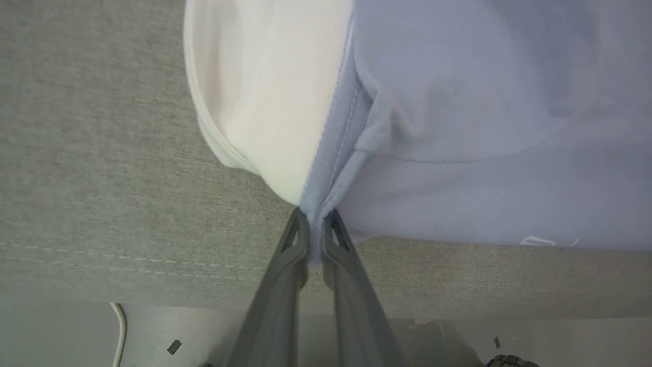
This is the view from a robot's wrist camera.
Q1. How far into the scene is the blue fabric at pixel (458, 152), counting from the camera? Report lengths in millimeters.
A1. 118

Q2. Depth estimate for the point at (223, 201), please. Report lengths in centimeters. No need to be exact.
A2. 11

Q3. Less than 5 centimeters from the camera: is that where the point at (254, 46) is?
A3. no

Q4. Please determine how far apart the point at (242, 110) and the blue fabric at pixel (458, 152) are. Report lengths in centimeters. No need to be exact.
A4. 10

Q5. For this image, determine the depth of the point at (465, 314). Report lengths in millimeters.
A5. 151

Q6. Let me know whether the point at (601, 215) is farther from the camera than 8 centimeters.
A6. yes

